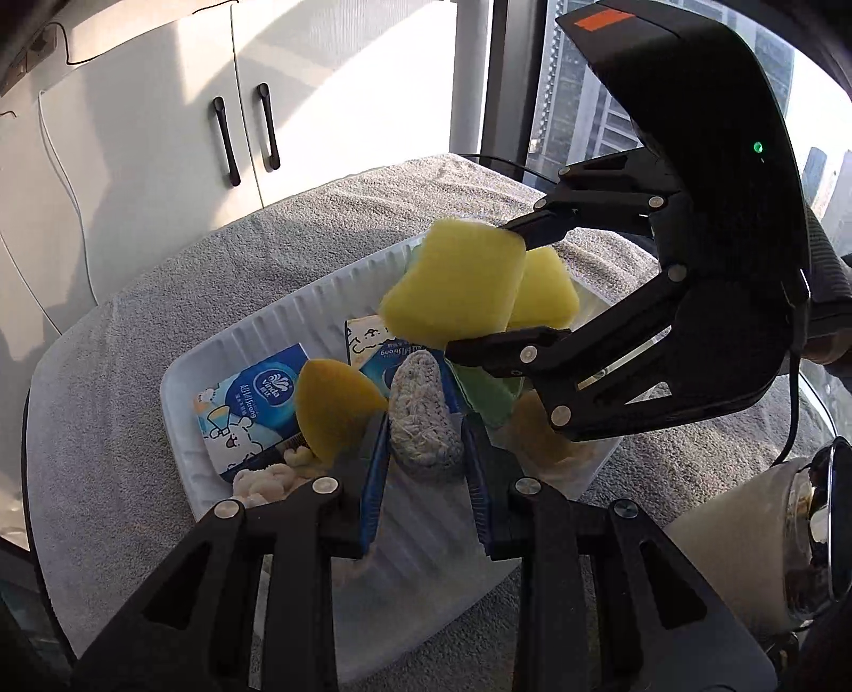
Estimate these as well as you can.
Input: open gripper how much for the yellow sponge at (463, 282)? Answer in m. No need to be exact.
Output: 0.05 m
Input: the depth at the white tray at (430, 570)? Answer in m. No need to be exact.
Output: 0.13 m
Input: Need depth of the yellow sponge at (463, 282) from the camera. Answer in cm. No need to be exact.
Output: 15 cm
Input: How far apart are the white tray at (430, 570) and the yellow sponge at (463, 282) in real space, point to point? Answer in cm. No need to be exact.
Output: 14 cm
